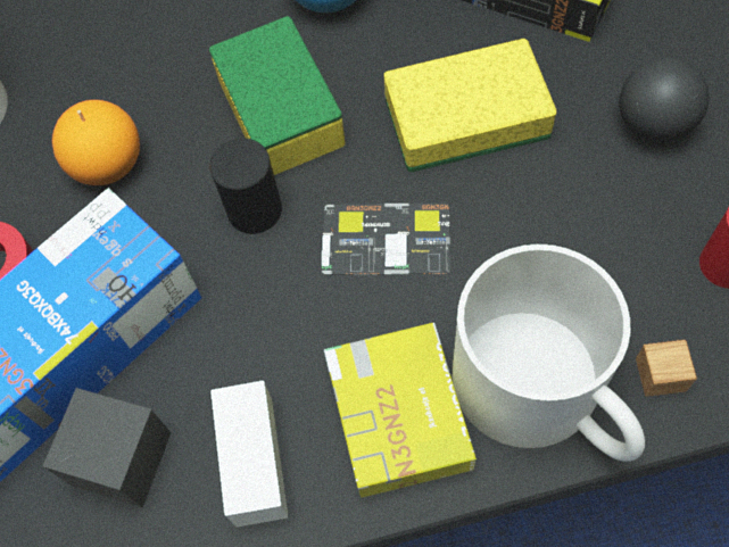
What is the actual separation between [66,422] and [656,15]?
0.510 meters

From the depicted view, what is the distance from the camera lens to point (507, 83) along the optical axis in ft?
2.122

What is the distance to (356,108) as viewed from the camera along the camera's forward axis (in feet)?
2.243

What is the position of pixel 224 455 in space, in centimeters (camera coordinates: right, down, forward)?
(-8.2, 10.7, 53.9)

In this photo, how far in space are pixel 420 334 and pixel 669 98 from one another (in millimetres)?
224

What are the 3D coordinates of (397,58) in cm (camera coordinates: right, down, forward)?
(2.5, -16.2, 70.1)

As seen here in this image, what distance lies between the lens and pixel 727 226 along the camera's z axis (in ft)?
1.845

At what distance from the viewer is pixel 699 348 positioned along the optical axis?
23.26 inches

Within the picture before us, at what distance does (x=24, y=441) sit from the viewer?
1.854 ft

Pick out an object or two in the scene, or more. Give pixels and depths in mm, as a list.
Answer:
- box (27,354): 540 mm
- mug (544,348): 592 mm

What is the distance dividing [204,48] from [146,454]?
0.330m

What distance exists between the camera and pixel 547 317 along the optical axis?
60.0cm

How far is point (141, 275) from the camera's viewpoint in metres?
0.559

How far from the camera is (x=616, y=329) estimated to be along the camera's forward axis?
51.8 centimetres
